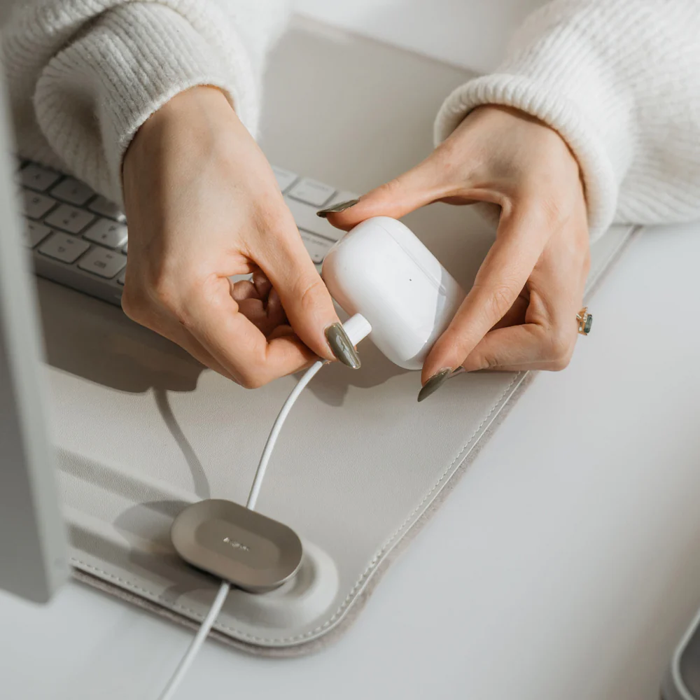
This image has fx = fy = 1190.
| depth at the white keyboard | 568 millimeters |
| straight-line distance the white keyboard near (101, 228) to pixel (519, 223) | 198 millimeters |
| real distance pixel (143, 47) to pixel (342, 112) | 161 millimeters |
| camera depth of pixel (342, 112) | 672 millimeters |
